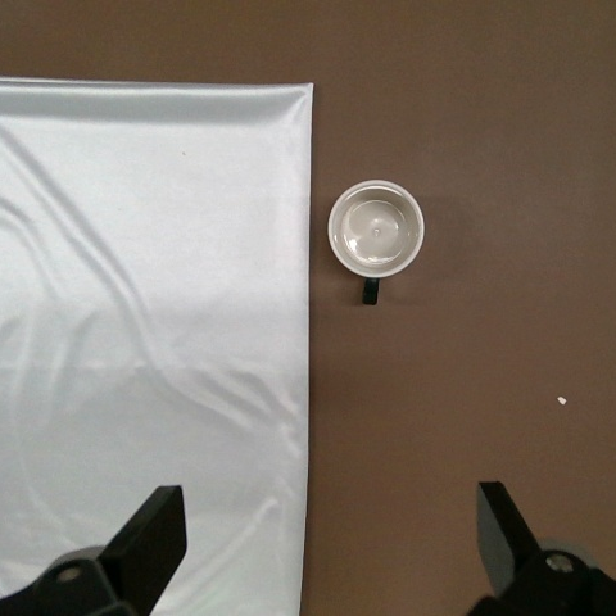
Measured only along the gripper's pointing direction, how far away from the fingertips is the cup at pixel [375, 223]?
41.9 cm.
Relative to the gripper's current aim, how far over and up or down is the cup at pixel [375, 223]?
Right 2.7 cm and up 11.0 cm.
